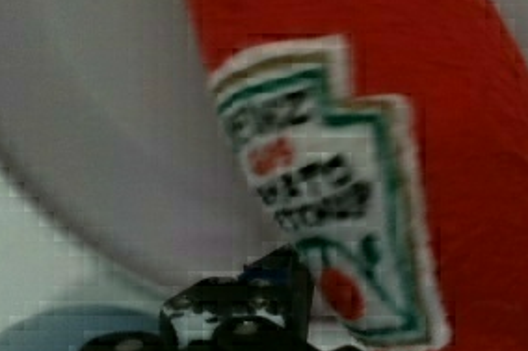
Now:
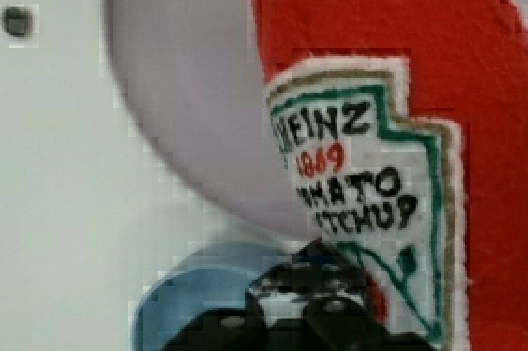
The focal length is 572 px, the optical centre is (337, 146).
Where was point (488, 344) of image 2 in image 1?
moved
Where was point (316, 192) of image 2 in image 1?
moved
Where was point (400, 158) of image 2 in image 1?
moved
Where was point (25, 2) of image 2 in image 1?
out of view
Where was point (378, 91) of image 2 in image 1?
moved
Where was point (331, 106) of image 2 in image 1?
moved
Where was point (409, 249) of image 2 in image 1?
moved
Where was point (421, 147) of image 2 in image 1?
moved
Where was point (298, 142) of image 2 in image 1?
moved
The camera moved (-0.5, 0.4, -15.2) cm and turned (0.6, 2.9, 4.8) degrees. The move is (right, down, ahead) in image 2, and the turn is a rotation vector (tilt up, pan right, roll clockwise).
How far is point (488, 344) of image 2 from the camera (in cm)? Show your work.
In image 1: it moved, so can't triangulate
Estimated depth ≈ 14.0 cm
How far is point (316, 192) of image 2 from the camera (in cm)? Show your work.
In image 1: it moved, so can't triangulate
Estimated depth ≈ 13.6 cm
